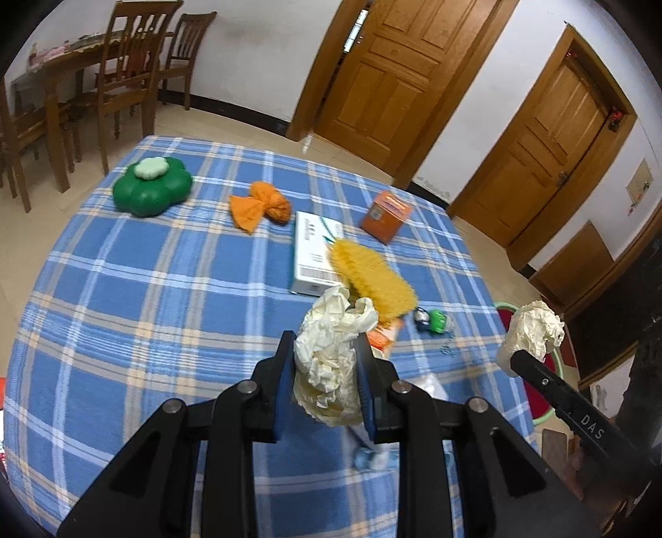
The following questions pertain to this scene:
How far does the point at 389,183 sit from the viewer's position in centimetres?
180.1

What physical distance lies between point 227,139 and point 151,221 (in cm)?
157.8

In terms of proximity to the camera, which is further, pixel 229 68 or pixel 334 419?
pixel 229 68

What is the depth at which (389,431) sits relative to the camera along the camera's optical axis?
0.062 metres

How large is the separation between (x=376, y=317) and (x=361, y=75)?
6.749 feet

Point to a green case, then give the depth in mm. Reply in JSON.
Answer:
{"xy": [152, 191], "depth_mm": 198}

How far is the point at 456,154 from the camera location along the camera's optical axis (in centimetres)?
144.5

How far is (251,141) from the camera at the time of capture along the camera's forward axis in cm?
151.1

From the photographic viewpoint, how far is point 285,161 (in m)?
0.358

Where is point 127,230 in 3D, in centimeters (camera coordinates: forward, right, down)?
(18.8, -19.5, -4.2)

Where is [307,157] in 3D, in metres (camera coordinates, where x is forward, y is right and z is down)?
(1.611, -0.141, -0.798)

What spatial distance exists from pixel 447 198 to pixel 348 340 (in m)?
1.913

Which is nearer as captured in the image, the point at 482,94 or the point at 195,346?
the point at 195,346

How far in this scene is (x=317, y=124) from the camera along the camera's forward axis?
1866 mm

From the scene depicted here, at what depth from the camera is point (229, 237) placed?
0.231 metres

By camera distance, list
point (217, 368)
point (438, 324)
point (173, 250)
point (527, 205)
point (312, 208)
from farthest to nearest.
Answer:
point (527, 205), point (312, 208), point (438, 324), point (173, 250), point (217, 368)

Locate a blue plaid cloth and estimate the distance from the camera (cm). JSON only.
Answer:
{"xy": [145, 298], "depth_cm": 16.2}

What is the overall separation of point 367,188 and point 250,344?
0.310 meters

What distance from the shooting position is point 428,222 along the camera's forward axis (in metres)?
0.401
